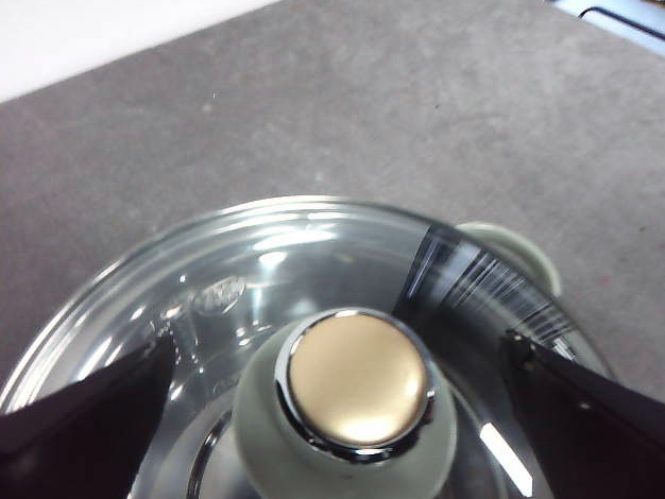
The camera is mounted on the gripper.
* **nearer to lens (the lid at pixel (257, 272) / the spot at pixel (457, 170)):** the lid at pixel (257, 272)
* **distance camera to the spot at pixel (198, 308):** 22.6cm
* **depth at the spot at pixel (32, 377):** 19.0cm
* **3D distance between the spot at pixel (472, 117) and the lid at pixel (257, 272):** 39.9cm
